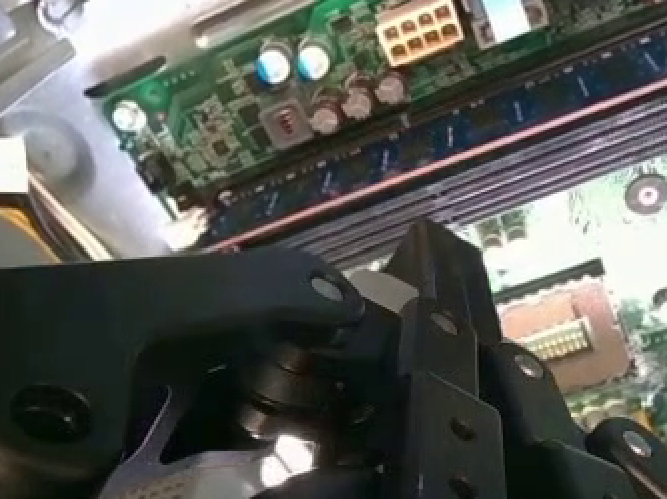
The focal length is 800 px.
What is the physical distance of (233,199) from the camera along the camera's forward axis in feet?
0.69

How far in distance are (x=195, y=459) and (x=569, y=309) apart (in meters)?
0.15

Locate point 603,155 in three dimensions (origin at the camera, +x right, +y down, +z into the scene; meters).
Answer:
(0.069, -0.024, 0.199)

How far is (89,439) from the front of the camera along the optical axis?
72 millimetres

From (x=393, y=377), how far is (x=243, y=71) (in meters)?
0.12

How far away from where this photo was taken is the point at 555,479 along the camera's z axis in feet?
0.29

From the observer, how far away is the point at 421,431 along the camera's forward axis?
8.7cm

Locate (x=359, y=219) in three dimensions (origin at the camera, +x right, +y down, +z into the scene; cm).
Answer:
(0.7, -0.8, 21.4)

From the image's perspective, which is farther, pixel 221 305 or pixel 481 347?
pixel 481 347

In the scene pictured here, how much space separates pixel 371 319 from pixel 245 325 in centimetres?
2.5

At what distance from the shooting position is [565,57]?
0.18 metres

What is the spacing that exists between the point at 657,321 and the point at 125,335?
0.19 metres

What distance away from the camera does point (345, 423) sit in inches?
4.31

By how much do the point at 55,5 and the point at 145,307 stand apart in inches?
4.18

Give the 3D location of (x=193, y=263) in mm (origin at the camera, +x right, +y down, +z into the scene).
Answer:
(-18, 2, 104)

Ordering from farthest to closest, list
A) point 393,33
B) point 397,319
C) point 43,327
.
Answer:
point 393,33 > point 397,319 > point 43,327

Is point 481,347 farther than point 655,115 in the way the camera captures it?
No

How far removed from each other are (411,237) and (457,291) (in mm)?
19

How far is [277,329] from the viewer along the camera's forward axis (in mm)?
104

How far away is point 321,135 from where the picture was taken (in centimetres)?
20.5

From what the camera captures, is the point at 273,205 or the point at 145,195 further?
the point at 145,195

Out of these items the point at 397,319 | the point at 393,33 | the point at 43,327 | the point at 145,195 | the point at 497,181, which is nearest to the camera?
the point at 43,327

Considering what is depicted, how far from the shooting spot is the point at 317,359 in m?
0.11
